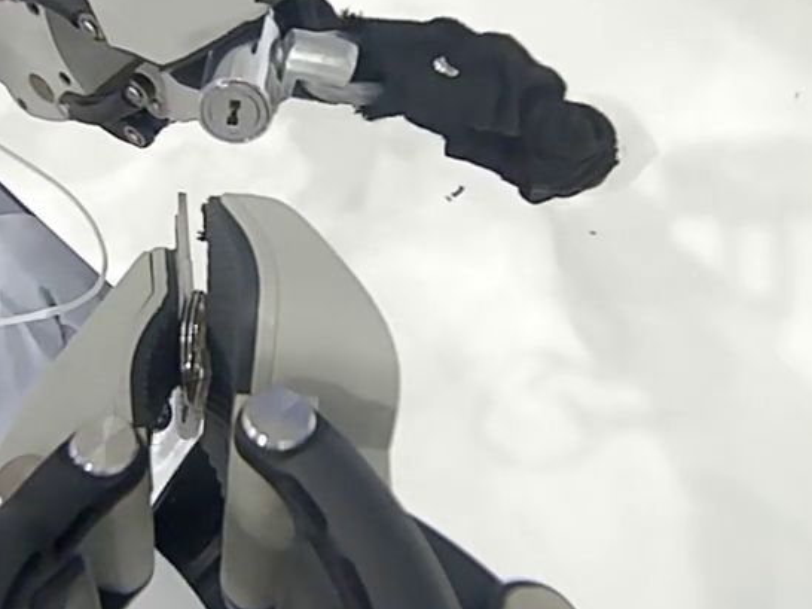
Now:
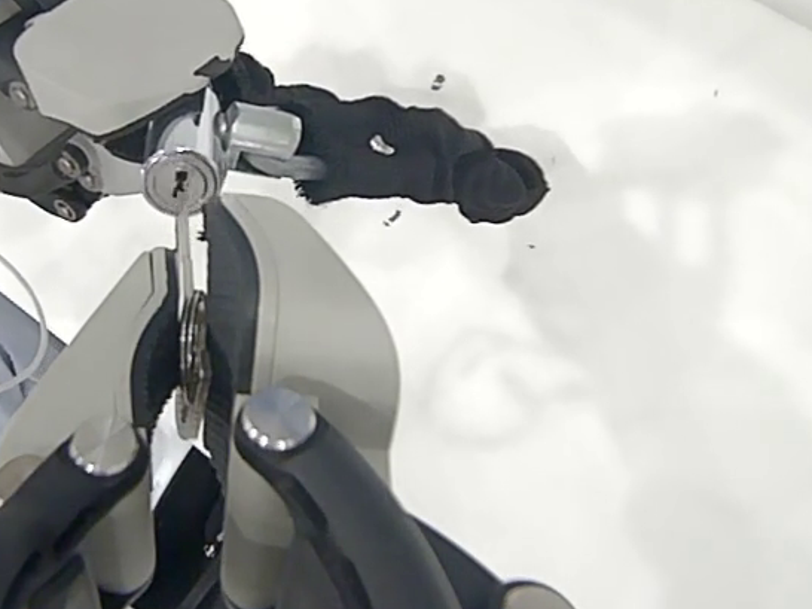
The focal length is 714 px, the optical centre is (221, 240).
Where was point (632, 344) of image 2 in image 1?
[683, 340]
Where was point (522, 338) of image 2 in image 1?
[572, 324]
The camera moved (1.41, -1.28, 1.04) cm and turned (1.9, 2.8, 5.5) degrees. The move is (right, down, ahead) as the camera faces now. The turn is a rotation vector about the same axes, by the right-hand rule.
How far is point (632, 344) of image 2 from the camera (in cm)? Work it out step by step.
Same point in image 1: (683, 340)
Lens distortion: too large to triangulate
Estimated depth ≈ 36.3 cm
